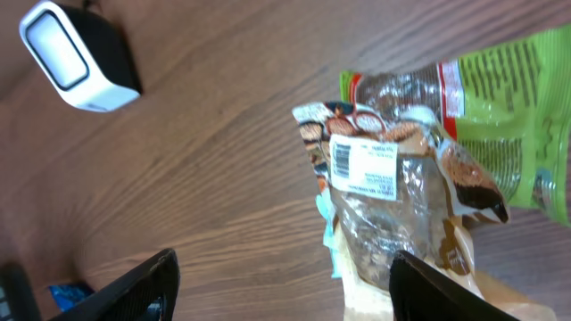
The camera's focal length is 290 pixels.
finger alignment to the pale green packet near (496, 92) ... 15 centimetres to the right, 3 centimetres up.
